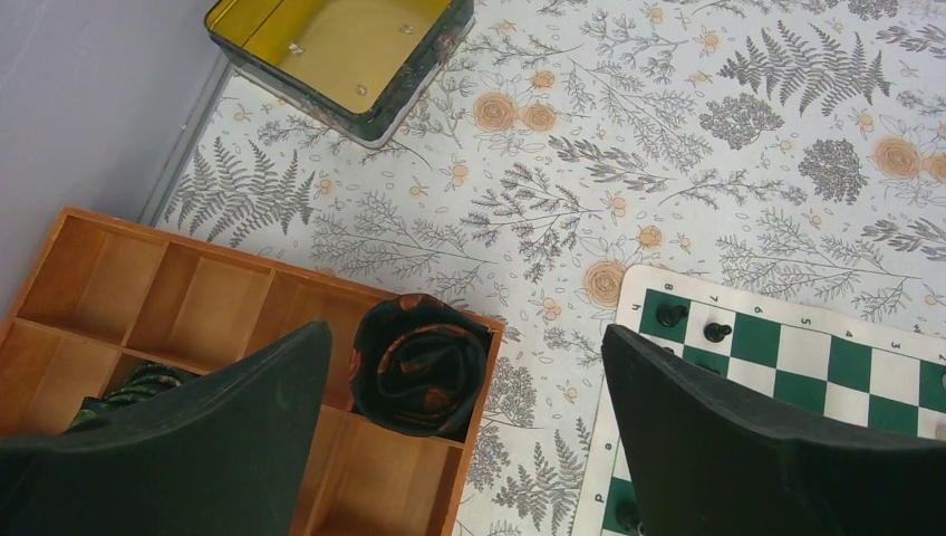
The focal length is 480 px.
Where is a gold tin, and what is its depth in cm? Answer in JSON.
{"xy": [349, 56], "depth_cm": 44.2}
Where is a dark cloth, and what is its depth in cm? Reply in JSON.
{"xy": [418, 356], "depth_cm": 32.6}
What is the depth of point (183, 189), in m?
0.413
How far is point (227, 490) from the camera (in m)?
0.086
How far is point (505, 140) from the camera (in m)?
0.424
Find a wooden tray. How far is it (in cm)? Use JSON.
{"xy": [189, 324], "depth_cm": 38.1}
